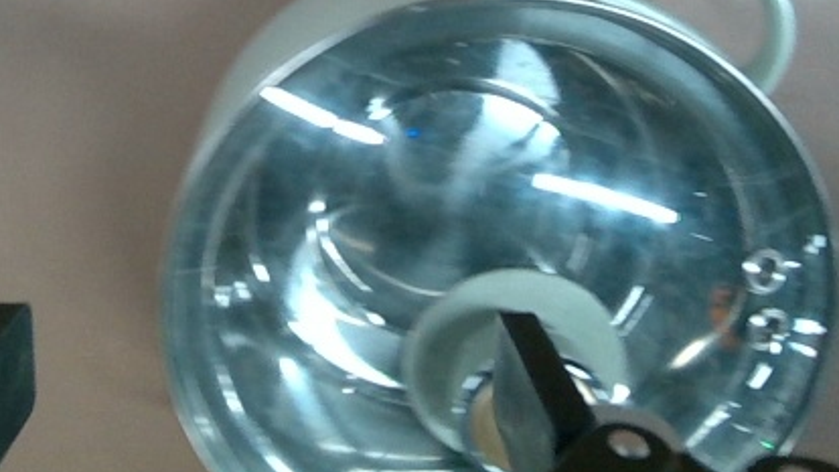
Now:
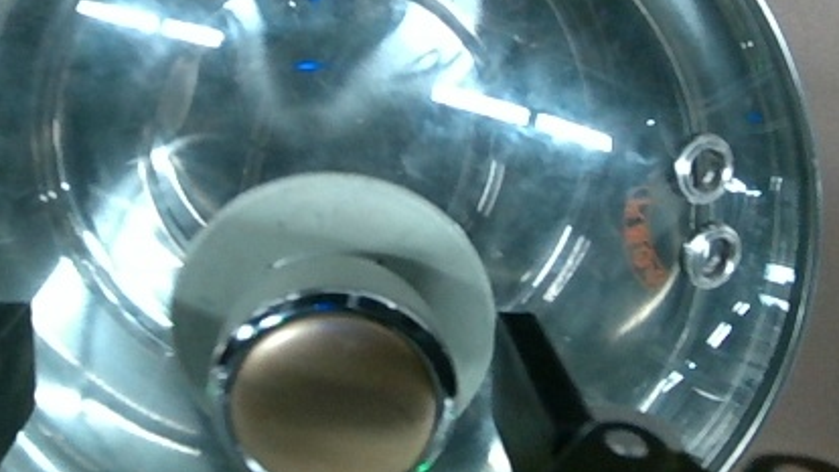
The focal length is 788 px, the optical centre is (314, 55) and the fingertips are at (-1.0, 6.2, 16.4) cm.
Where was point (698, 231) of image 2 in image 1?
[756, 311]
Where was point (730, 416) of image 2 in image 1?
[760, 447]
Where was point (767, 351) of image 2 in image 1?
[796, 393]
